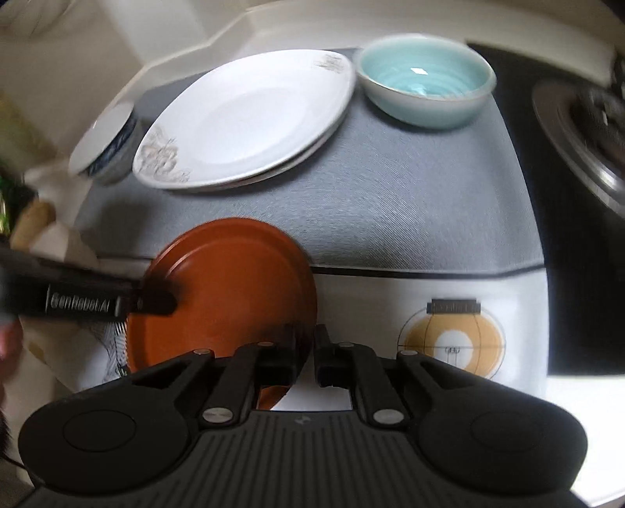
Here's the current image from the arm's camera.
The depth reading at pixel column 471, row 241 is 16.8 centimetres.
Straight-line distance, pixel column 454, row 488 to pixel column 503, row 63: 40.5 centimetres.
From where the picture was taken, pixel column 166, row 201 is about 25.0 centimetres away.
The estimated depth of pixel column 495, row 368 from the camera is 13.6 centimetres.
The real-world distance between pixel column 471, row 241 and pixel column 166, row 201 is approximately 25.4 centimetres.
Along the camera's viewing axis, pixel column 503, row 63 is 23.0 centimetres out.
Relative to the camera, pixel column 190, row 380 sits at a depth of 7.0 centimetres.
